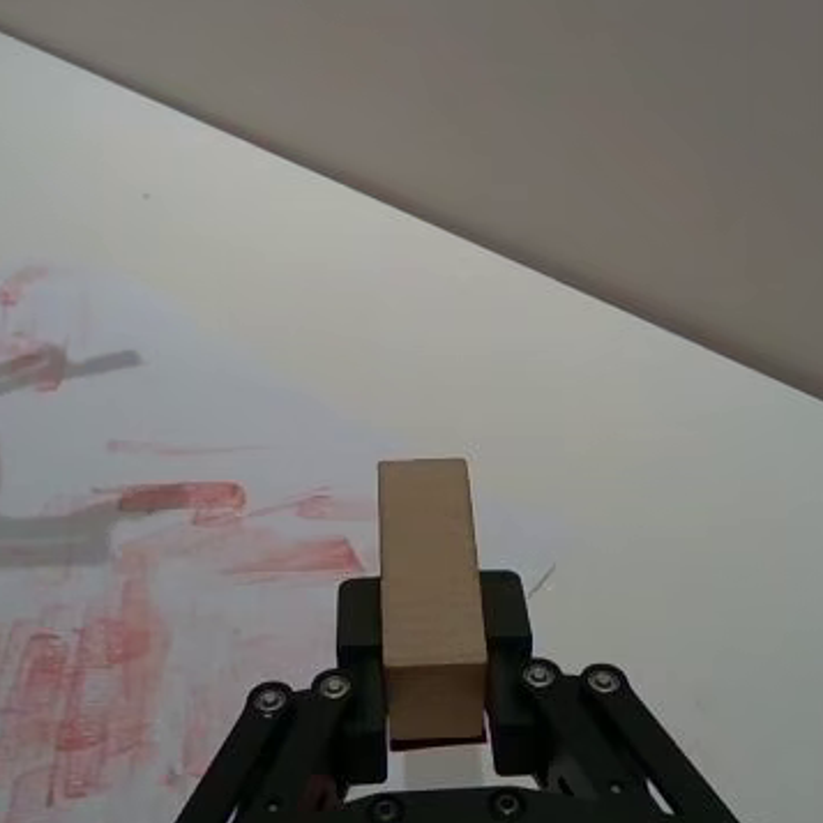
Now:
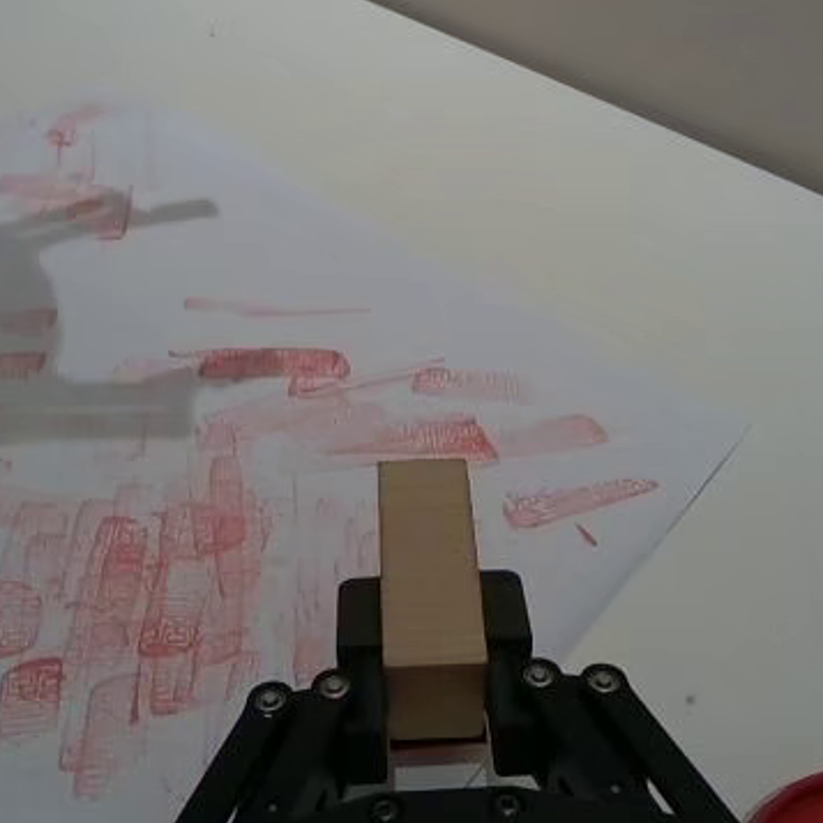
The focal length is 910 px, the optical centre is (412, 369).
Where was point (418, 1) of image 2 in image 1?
[327, 161]
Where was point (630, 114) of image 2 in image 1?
[505, 260]
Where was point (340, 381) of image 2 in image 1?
[236, 510]
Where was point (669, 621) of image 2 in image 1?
hidden
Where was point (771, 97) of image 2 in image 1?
[618, 247]
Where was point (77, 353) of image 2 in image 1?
[13, 493]
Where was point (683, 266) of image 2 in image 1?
[537, 398]
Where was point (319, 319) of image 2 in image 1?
[222, 456]
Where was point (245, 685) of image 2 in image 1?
[143, 771]
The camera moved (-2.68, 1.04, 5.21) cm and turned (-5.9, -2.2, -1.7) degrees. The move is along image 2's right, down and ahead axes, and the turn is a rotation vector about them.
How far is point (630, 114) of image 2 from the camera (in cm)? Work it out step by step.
Match in image 1: (505, 260)
Lens distortion: small
Corrected for the turn = (505, 260) rotated by (5.9, 2.2, 1.7) degrees = (547, 166)
Disparity in x = 547 - 630 = -83 px
Pixels from centre = 547 - 412 = 135 px
Depth = (focal length × move right - pixels from centre × move ahead) / disparity = (910 × (-2.68) - 135 × 5.21) / (-83) = (-2438.8 - 703.35) / (-83) = -3142.15 / (-83) = 37.9 cm
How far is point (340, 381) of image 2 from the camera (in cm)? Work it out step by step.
Match in image 1: (236, 510)
Lens distortion: small
Corrected for the turn = (236, 510) rotated by (5.9, 2.2, 1.7) degrees = (271, 410)
Disparity in x = 271 - 340 = -69 px
Pixels from centre = 271 - 412 = -141 px
Depth = (focal length × move right - pixels from centre × move ahead) / disparity = (910 × (-2.68) - (-141) × 5.21) / (-69) = (-2438.8 - (-734.61)) / (-69) = -1704.19 / (-69) = 24.7 cm
